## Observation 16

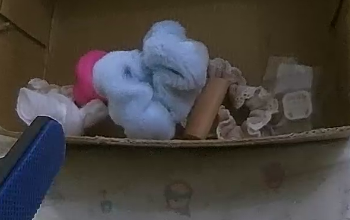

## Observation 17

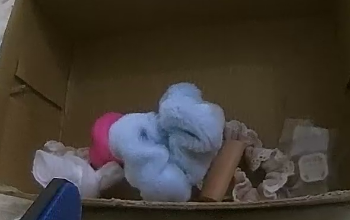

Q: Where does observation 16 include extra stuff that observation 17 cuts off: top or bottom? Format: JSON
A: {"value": "bottom"}
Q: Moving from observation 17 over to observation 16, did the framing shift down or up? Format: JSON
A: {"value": "down"}
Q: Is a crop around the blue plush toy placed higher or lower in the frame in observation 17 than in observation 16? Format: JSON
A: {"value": "lower"}
